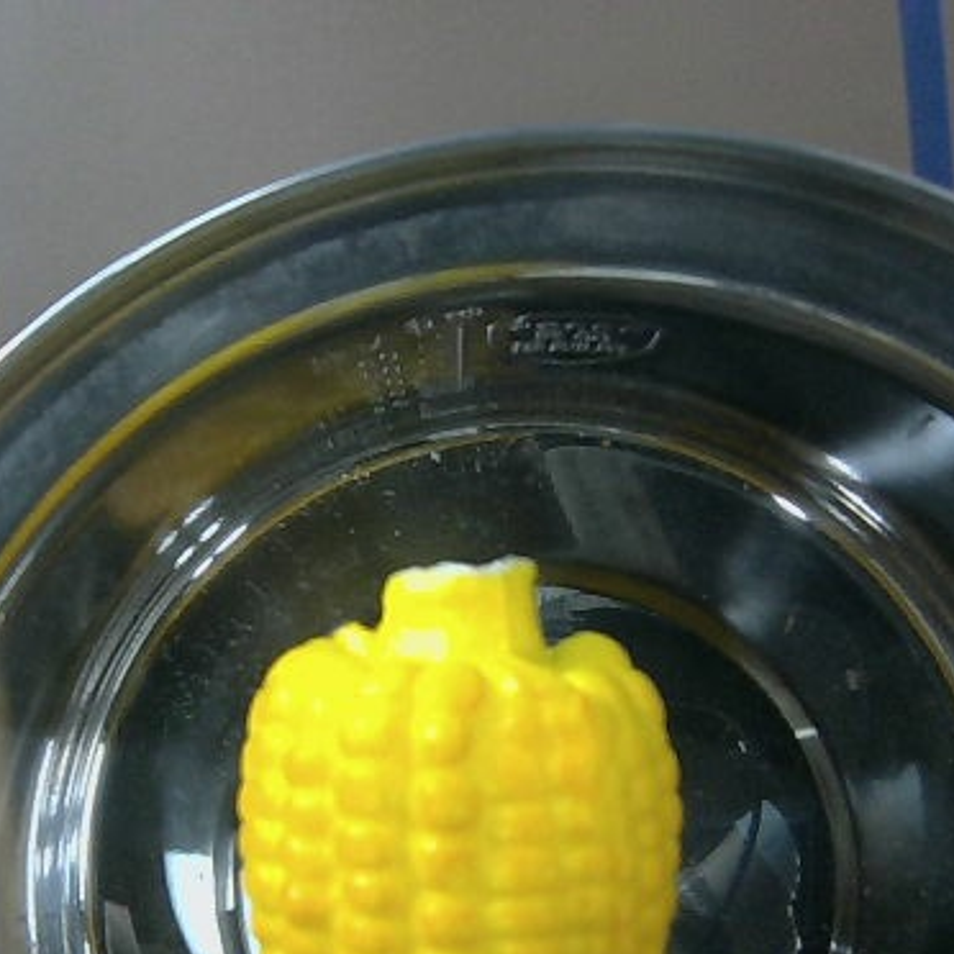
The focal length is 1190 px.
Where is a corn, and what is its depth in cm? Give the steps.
Pixel: (460, 783)
Opposite edges: (250, 895), (673, 895)
Span in the image = 673 − 250 = 423 px
Real span ≈ 5.1 cm
Depth = focal length × real span ÷ span in the image = 1190 × 5.1 ÷ 423 = 14.3 cm
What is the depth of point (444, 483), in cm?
24.7
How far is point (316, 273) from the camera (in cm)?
17.7
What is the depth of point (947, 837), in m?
0.234
